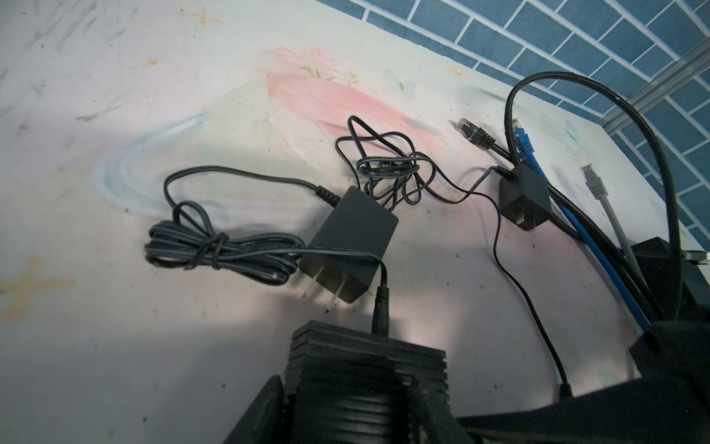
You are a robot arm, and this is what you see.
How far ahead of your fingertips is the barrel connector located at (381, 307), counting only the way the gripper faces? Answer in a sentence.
For the fingertips to be even with the barrel connector located at (381, 307), the arm must advance 3.8 centimeters.
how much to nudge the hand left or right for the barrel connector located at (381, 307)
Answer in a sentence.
Measured sideways from the fingers, the position of the barrel connector located at (381, 307) is 2.0 centimeters to the right.
